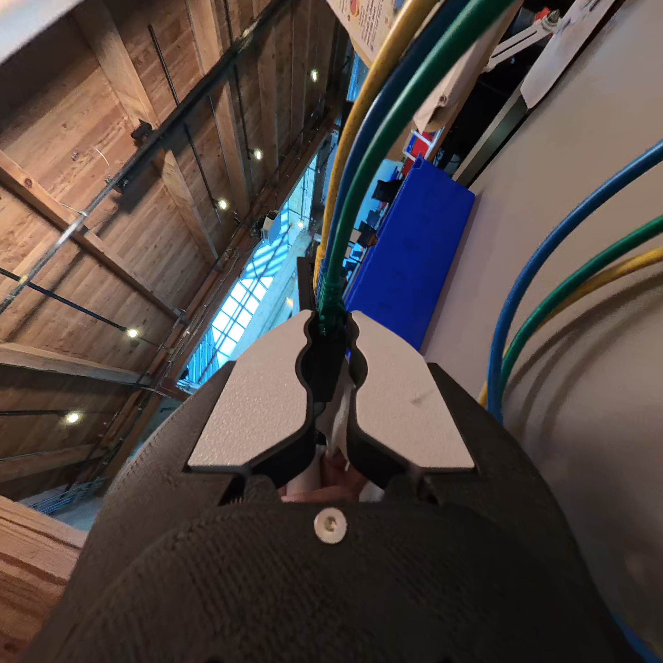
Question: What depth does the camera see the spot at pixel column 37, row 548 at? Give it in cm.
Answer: 58.7 cm, roughly.

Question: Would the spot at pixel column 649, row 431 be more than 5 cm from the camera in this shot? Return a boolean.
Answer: True

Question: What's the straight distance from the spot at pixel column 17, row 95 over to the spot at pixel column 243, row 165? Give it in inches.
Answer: The distance is about 114.1 in.

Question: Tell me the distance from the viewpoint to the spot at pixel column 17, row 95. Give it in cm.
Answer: 194.9 cm.

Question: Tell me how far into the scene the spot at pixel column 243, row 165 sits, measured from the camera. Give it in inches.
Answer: Close to 178.7 in.

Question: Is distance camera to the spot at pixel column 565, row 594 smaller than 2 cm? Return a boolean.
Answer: False

